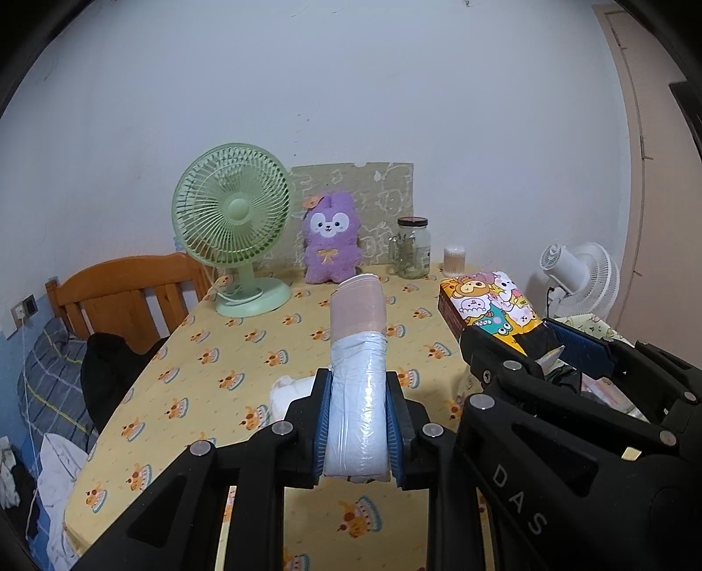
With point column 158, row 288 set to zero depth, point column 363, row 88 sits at -15.5 centimeters.
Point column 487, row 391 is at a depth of 7.8 centimeters.
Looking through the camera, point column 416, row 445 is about 7.0 centimeters away.
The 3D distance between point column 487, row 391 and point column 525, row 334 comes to 6.3 centimeters.
